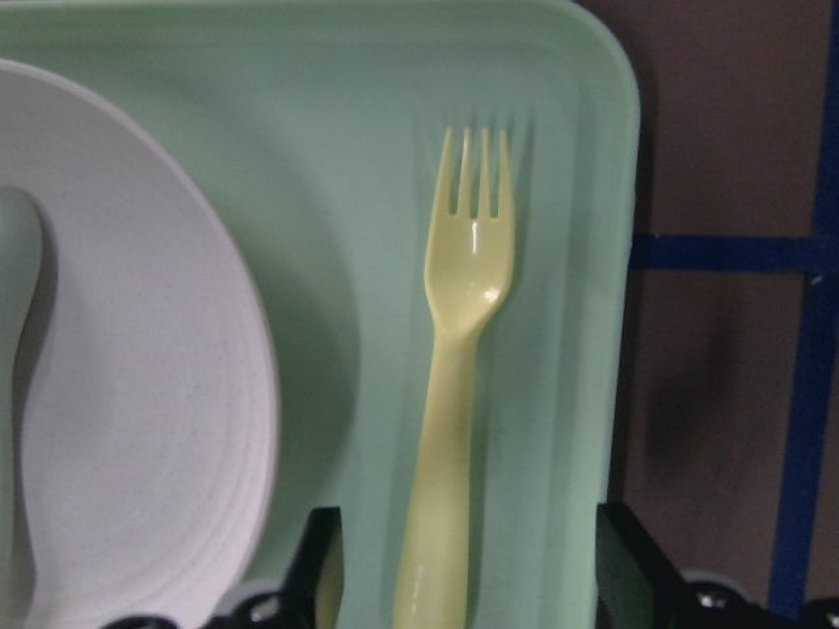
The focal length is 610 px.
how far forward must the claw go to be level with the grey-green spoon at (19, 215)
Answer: approx. 0.037 m
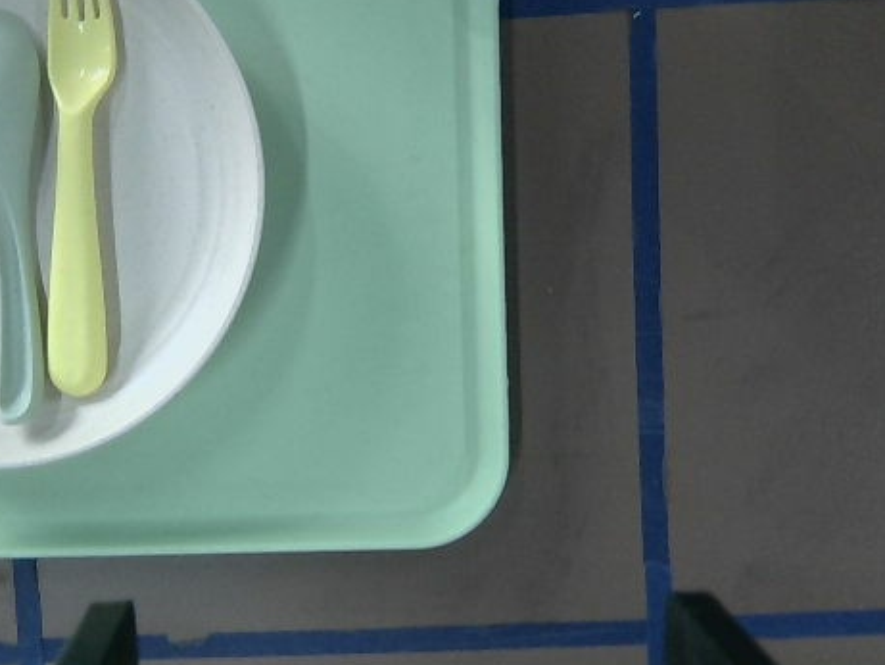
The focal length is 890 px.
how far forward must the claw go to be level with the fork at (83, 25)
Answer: approx. 0.180 m
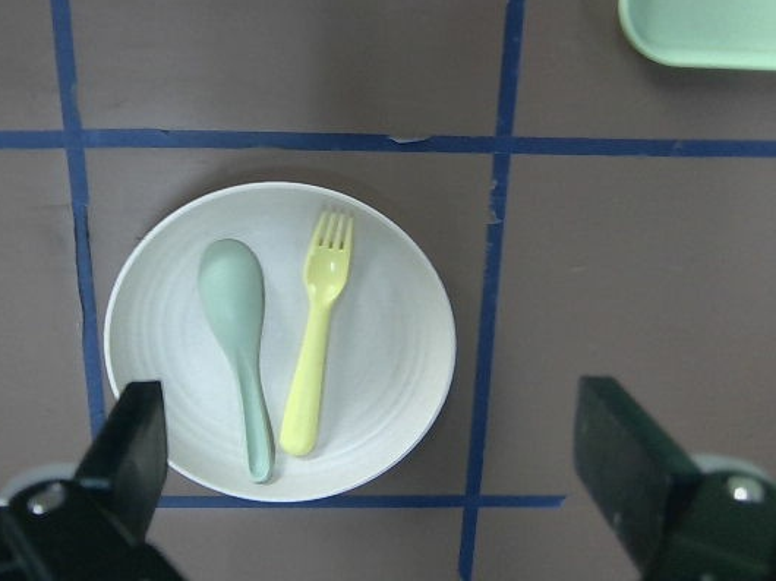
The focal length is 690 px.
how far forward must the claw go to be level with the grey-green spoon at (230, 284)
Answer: approx. 0.221 m
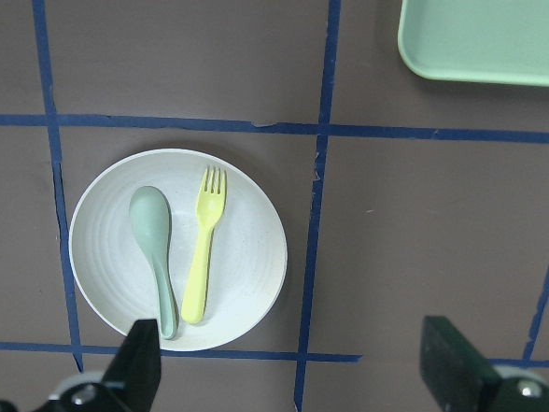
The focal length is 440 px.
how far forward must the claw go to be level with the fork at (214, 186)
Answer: approx. 0.244 m
